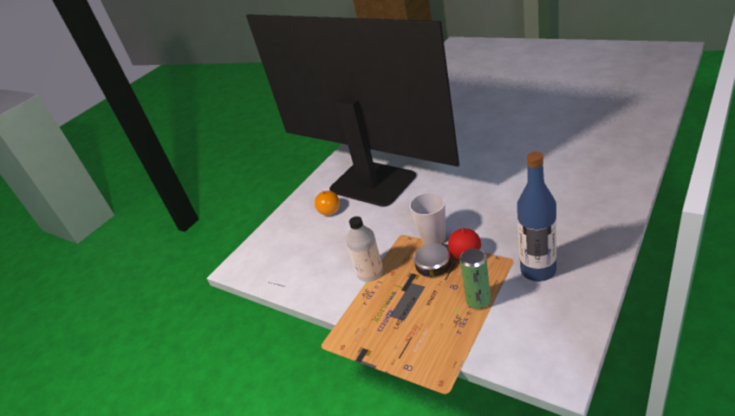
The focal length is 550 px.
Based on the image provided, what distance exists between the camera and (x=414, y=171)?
5.289 ft

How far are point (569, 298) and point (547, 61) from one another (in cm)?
113.2

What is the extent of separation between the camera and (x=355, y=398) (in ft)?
6.984

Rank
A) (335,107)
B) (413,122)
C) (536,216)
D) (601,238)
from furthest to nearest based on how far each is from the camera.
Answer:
(335,107), (413,122), (601,238), (536,216)

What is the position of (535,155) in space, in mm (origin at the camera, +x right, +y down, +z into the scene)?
(316, -99, 1037)

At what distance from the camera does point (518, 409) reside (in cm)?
195.5

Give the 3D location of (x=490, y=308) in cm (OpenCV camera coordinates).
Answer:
(25.9, 21.1, 115.9)

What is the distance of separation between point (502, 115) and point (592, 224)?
577 millimetres

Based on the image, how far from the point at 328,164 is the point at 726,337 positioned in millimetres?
1580

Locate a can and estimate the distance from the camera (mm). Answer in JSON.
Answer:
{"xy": [475, 278], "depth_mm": 1101}

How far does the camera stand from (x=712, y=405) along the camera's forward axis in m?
1.826

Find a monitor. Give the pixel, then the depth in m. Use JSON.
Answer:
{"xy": [362, 93], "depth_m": 1.399}

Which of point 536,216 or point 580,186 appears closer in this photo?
point 536,216

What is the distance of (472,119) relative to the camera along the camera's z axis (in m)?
1.773

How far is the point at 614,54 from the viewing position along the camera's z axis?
191.7 cm

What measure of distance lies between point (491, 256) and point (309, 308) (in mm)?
436

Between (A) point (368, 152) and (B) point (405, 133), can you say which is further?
(A) point (368, 152)

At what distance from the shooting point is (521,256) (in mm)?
1179

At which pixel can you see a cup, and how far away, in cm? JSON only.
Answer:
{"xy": [431, 222], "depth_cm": 128.4}

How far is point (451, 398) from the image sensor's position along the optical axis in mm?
2044
